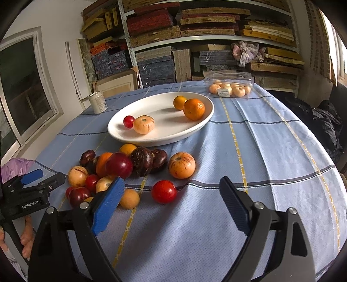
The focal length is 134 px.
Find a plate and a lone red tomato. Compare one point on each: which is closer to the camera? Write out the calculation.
Plate: at (156, 139), depth ≈ 21.3 cm
Lone red tomato: at (164, 191), depth ≈ 15.3 cm
Compare the depths: 15.3 < 21.3
Closer to the camera: lone red tomato
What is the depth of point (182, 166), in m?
0.175
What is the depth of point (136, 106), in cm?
39.5
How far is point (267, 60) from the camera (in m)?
0.855
